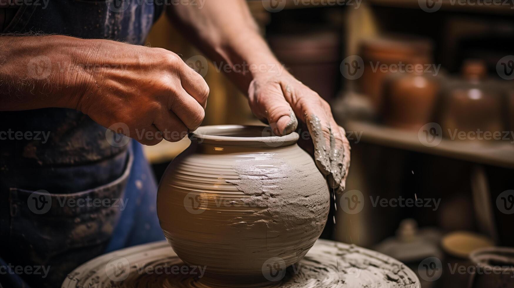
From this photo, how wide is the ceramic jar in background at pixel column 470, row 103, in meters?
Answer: about 0.15m
